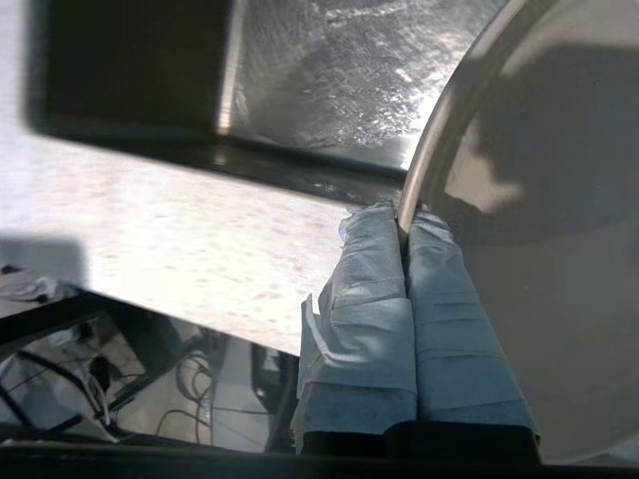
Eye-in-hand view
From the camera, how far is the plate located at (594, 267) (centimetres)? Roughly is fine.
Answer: 15cm
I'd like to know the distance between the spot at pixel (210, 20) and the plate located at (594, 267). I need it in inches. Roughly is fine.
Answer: 18in
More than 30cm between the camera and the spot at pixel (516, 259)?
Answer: nope
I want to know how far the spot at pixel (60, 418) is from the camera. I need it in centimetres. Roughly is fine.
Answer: 149cm
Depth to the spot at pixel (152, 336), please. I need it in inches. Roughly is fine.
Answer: 51in
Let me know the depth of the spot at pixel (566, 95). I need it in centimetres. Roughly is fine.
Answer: 13cm
